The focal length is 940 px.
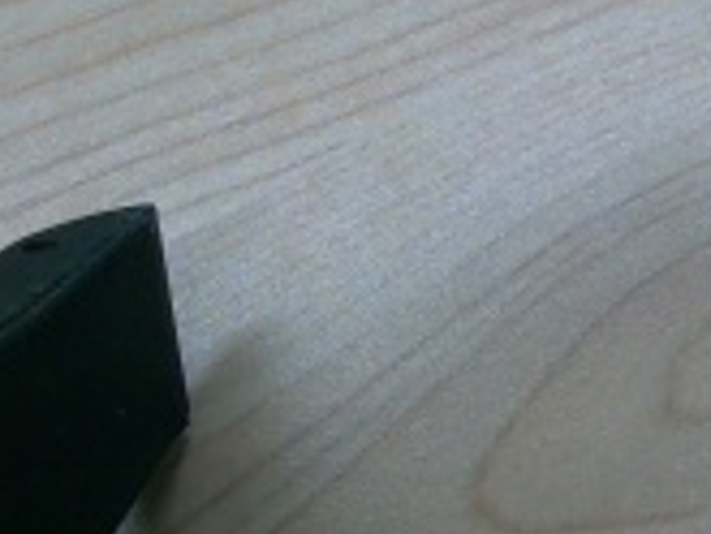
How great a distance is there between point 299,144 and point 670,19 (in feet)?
0.16

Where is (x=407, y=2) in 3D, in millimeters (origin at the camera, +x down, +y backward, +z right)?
(-33, -118, 7)

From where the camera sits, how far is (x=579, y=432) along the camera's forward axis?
94 mm

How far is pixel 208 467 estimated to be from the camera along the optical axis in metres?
0.10

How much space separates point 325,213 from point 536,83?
0.03 metres

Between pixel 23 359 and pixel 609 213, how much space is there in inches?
2.41

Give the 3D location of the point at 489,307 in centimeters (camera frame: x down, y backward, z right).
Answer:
(0.4, -10.1, 1.5)

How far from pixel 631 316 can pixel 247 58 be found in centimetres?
5.7

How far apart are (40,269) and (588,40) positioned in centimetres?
6.8

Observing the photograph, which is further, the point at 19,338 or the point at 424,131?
the point at 424,131

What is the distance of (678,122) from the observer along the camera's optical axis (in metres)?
0.10

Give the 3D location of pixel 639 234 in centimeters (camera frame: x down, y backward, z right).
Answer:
(-0.4, -10.1, 3.2)

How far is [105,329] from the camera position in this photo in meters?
0.08

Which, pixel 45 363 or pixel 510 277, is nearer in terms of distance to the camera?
pixel 45 363

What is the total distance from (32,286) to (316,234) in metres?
0.04

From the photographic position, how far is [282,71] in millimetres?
117

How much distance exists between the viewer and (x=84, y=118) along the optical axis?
12.0cm

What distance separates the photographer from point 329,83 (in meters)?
0.12

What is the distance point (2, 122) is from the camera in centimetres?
12.2

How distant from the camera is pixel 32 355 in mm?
72
